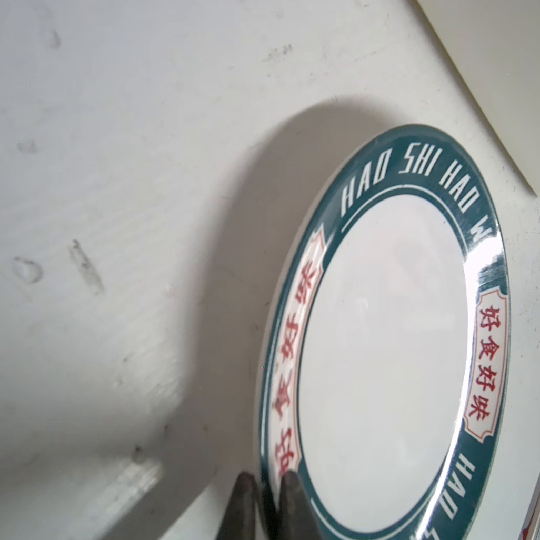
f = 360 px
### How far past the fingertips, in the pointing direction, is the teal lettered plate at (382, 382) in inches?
1.8 inches.

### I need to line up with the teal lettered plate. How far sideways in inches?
Around 1.8 inches to the right.

